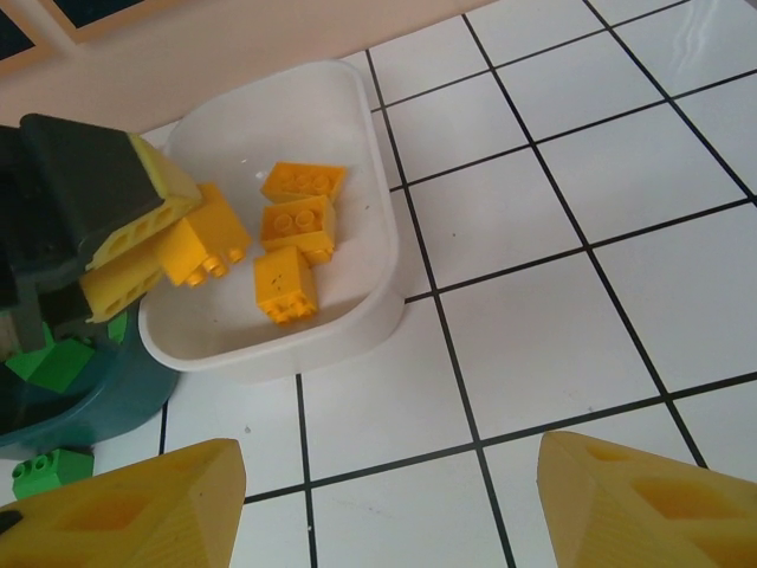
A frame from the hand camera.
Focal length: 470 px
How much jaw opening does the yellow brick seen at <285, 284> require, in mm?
39mm
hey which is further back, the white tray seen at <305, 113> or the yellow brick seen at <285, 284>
The white tray
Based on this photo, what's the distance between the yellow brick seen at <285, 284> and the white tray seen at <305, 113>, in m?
0.174m
